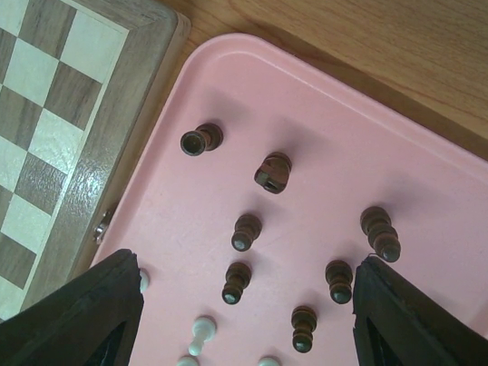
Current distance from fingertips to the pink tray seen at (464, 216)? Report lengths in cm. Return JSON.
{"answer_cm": 15.6}
